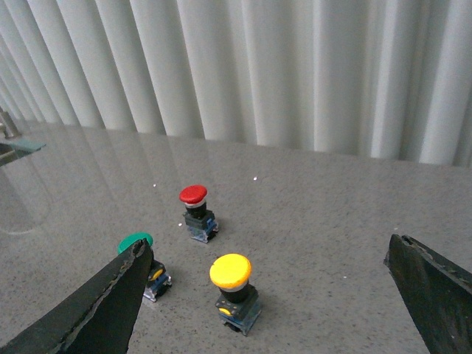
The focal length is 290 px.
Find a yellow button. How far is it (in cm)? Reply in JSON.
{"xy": [230, 271], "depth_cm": 27.4}
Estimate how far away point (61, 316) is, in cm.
6.5
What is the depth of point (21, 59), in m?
1.02
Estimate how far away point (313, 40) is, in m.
0.56
